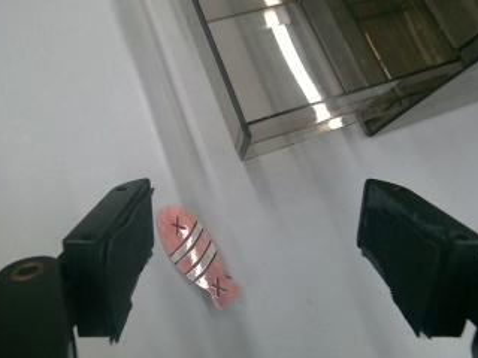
The maximum extent of the pink fish at (185, 237) is roughly 5.6 cm.
The estimated width of the pink fish at (185, 237) is 2.1 cm.
Looking through the camera, the pink fish at (185, 237) is about 16.1 cm away.
